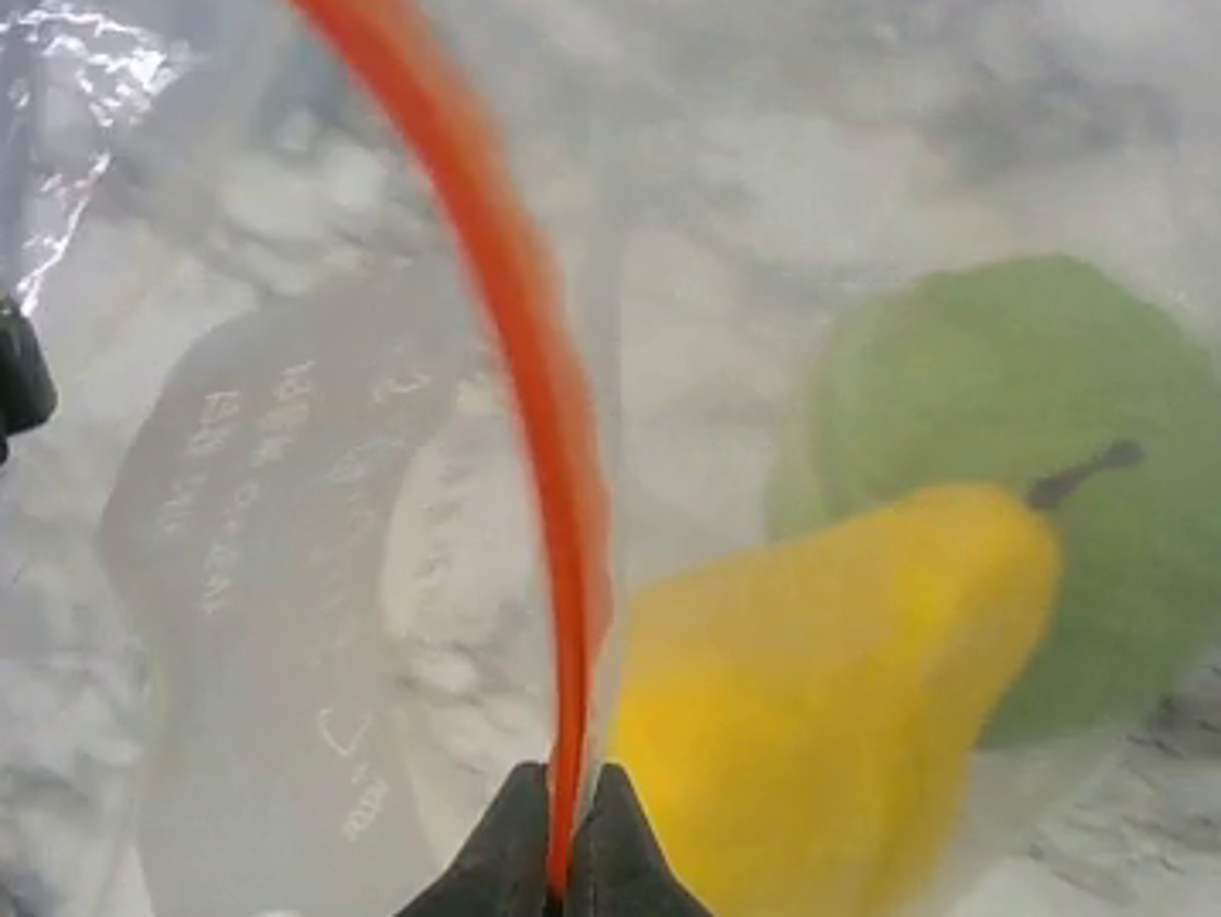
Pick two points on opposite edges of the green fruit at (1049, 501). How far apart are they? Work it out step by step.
Real span ~ 12.2 cm
Opposite edges: (856, 312), (1199, 649)
Span in pixels = sqrt((1199 - 856)**2 + (649 - 312)**2) = 481 px
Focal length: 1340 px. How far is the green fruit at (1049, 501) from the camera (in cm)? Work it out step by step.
Distance from the camera = focal length * real span / span in pixels = 1340 * 12.2 / 481 = 34.0 cm
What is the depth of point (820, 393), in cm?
35.8
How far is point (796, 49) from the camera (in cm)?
36.3
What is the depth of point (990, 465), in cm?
32.1
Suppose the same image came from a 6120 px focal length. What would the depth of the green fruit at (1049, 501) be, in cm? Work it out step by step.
Distance from the camera = focal length * real span / span in pixels = 6120 * 12.2 / 481 = 155.2 cm
